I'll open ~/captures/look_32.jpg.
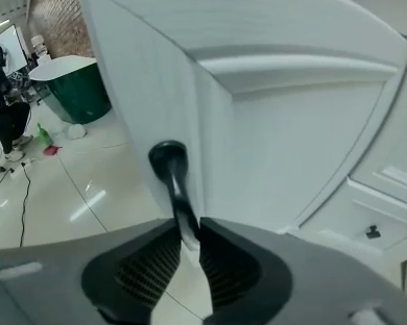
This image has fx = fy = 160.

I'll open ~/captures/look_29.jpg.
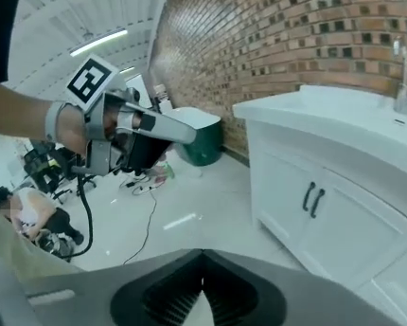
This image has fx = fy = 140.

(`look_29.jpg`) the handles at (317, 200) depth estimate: 36.3cm
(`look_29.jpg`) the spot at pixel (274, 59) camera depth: 76.9cm
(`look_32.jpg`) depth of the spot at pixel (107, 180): 78.9cm
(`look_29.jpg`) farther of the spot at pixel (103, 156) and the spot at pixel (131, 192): the spot at pixel (131, 192)
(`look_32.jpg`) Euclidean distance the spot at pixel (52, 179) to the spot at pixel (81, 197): 34.6cm
